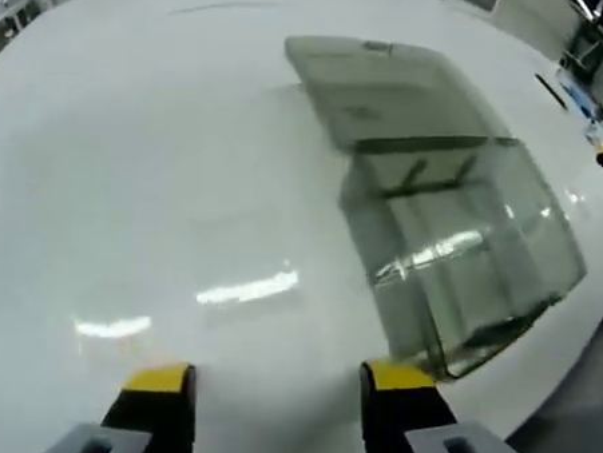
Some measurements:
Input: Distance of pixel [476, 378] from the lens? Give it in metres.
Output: 0.131 m.
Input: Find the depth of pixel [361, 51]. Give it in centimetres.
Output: 20.3 cm.
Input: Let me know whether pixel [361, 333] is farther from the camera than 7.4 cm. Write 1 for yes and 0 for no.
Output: 1
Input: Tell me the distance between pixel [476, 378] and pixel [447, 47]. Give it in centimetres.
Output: 46.8 cm.
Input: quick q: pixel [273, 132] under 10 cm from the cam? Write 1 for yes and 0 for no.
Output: 0
